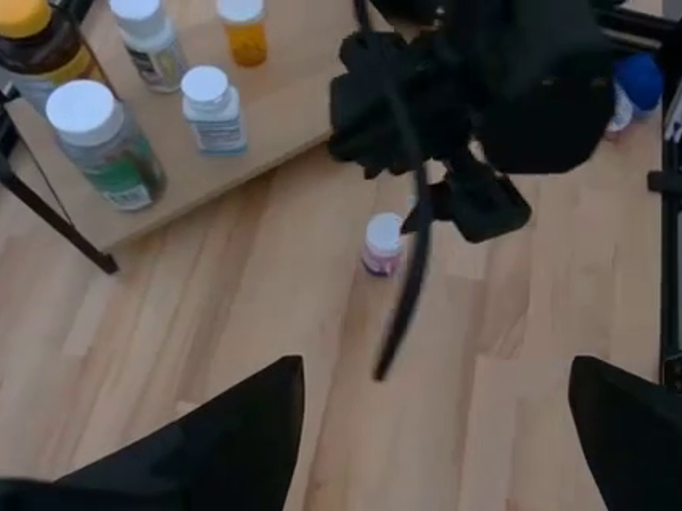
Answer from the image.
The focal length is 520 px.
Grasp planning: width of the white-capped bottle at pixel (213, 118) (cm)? That'd be about 5 cm.
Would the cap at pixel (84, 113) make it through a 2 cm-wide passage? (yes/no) no
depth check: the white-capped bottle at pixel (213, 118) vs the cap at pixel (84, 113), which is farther The white-capped bottle, by depth.
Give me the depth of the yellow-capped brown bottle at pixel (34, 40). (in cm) 41 cm.
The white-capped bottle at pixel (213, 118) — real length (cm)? Estimated 8 cm.
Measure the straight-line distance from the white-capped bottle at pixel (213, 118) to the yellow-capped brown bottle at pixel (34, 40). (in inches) It's about 6 in.
